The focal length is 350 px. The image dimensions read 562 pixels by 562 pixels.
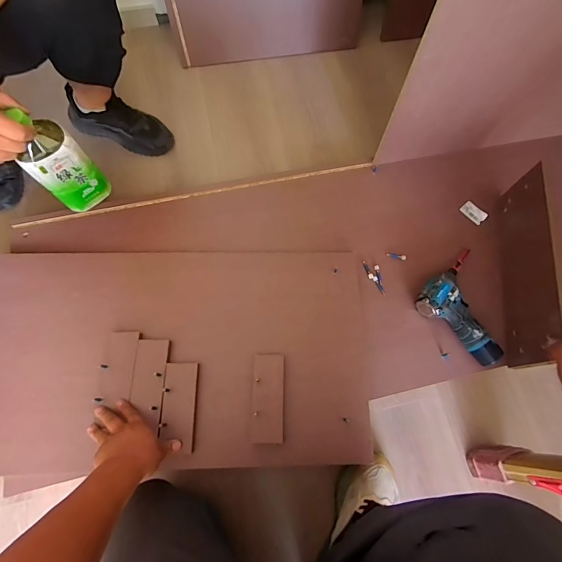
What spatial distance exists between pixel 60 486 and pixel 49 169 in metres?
0.651

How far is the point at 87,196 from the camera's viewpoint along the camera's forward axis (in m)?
0.688

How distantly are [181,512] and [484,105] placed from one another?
1135 millimetres

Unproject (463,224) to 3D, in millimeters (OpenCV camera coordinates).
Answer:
(468, -146, 870)

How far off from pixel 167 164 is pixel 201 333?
54.8 centimetres

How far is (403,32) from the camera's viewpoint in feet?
3.859

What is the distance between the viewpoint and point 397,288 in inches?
31.57

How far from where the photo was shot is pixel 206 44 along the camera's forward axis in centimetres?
111.1

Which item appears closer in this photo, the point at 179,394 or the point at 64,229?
the point at 179,394

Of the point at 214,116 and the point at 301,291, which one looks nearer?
the point at 301,291

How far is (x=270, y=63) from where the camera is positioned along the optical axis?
1173 millimetres

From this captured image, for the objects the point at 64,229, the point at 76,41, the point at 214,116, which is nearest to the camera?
the point at 76,41

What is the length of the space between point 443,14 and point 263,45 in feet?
2.129

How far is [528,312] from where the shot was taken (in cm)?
72.1

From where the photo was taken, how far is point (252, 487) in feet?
2.412

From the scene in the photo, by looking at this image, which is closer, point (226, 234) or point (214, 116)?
point (226, 234)

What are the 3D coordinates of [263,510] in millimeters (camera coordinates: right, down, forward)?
(-34, 474, 726)

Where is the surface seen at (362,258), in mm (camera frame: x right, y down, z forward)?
(193, -54, 813)

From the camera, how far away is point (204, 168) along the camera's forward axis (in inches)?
39.57

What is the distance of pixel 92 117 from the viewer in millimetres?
960

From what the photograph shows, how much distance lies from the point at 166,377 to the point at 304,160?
0.713 meters

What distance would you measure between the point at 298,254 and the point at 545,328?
0.525 m

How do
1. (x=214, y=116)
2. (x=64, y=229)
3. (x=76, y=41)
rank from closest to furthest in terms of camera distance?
(x=76, y=41), (x=64, y=229), (x=214, y=116)
